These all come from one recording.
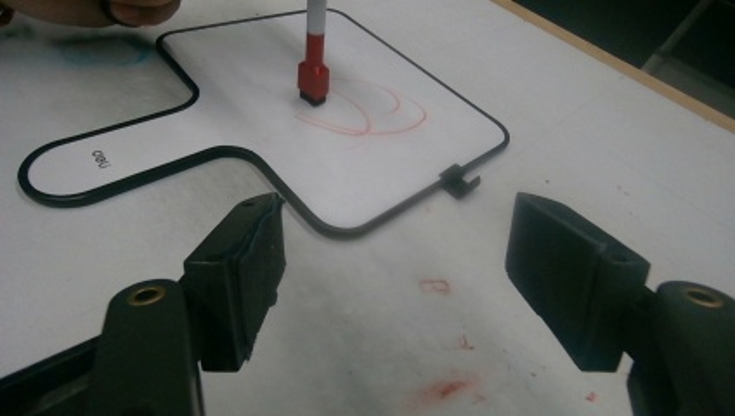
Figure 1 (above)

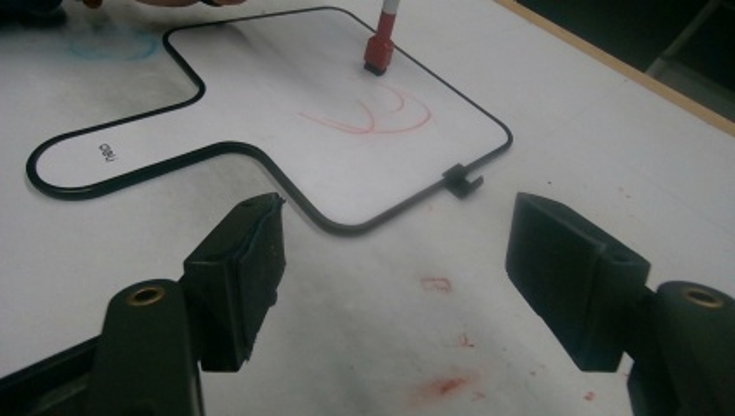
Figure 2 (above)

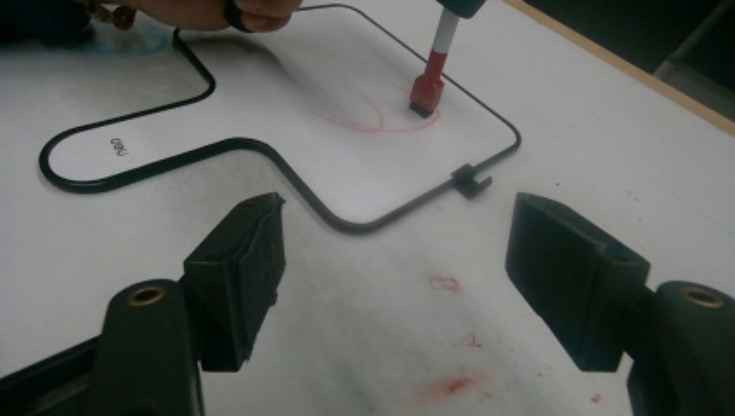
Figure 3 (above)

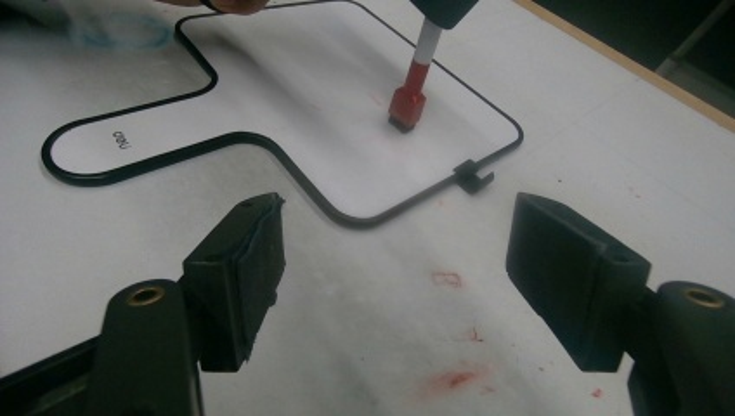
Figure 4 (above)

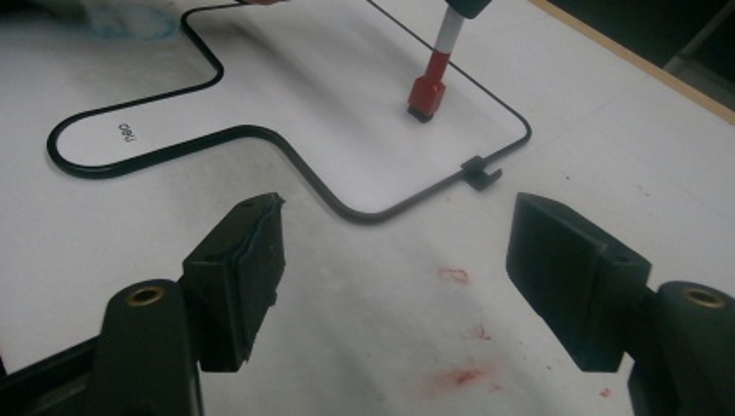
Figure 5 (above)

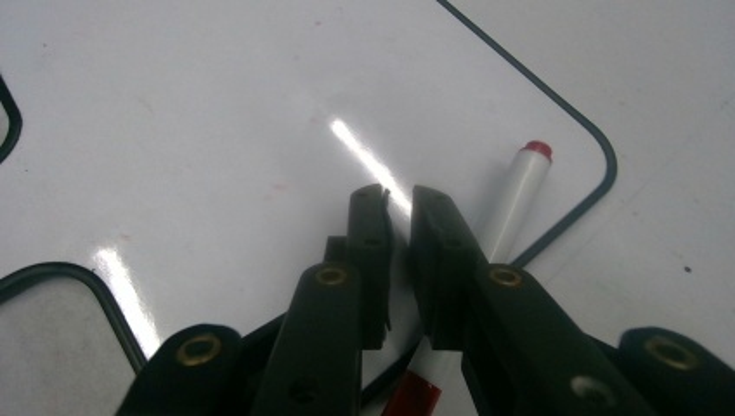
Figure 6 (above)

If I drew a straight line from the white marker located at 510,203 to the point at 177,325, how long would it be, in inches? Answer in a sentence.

From the white marker located at 510,203 to the point at 177,325 it is 3.8 inches.

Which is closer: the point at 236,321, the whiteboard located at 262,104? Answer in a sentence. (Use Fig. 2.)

Weighing the point at 236,321 against the whiteboard located at 262,104 for camera distance, the nearer is the point at 236,321.

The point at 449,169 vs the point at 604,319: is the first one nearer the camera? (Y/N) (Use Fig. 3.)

N

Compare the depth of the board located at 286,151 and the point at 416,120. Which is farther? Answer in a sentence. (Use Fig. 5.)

Out of the board located at 286,151 and the point at 416,120, the one further from the camera is the point at 416,120.

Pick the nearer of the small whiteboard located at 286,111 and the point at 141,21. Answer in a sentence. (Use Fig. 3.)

Of the two, the small whiteboard located at 286,111 and the point at 141,21, the one nearest the camera is the small whiteboard located at 286,111.

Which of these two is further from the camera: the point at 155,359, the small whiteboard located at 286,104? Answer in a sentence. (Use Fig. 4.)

Of the point at 155,359 and the small whiteboard located at 286,104, the one with the larger depth is the small whiteboard located at 286,104.

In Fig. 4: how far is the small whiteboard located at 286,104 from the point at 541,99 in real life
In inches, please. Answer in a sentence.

As the crow flies, the point at 541,99 to the small whiteboard located at 286,104 is 8.0 inches.

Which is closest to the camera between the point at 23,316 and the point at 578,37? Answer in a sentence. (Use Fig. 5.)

Of the point at 23,316 and the point at 578,37, the camera is closer to the point at 23,316.

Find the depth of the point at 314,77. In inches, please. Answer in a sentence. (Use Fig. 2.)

Looking through the camera, the point at 314,77 is about 10.0 inches away.

